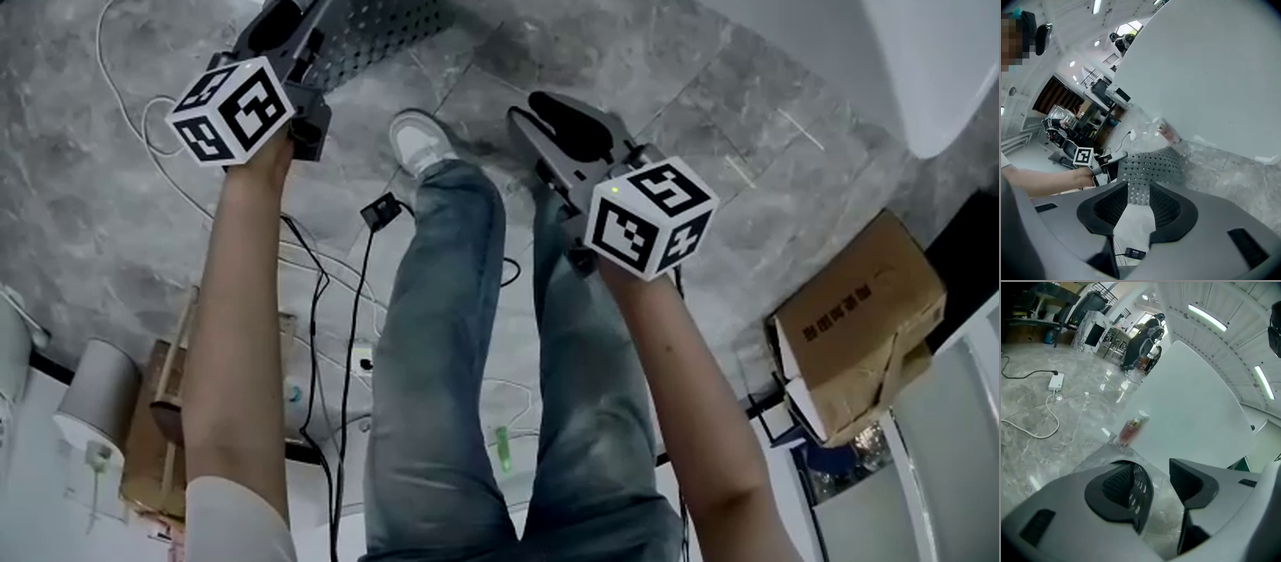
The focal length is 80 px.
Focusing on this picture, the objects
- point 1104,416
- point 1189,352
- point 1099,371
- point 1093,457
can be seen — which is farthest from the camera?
point 1099,371

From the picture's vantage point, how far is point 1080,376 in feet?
2.223

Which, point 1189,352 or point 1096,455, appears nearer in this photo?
point 1189,352

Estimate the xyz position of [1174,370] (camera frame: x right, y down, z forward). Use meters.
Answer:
(0.122, -0.194, 0.262)

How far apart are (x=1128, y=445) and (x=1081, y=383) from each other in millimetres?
669

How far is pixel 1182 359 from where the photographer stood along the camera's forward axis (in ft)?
0.770

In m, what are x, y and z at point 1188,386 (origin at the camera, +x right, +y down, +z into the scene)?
(0.177, -0.136, 0.265)

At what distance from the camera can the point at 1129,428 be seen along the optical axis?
37.4 cm

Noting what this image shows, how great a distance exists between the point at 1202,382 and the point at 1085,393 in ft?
2.459

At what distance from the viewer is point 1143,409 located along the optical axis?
0.374 meters

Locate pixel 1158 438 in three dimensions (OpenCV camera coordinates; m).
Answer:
(0.088, 0.081, 0.403)

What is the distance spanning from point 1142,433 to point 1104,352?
2473 millimetres

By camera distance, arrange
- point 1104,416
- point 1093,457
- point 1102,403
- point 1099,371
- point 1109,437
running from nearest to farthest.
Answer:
point 1093,457 → point 1109,437 → point 1104,416 → point 1102,403 → point 1099,371

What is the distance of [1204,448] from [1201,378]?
0.321 meters

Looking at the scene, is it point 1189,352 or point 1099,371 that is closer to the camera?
point 1189,352

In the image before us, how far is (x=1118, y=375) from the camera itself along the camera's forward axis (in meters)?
1.298

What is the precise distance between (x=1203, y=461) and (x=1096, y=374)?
4.321 feet

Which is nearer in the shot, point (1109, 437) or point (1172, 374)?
point (1172, 374)

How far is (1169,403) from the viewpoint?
0.318 meters

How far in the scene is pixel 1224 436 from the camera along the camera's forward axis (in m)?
0.269

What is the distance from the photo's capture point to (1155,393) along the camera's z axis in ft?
1.069

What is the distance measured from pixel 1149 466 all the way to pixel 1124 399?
693mm

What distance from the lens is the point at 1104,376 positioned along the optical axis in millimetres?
976
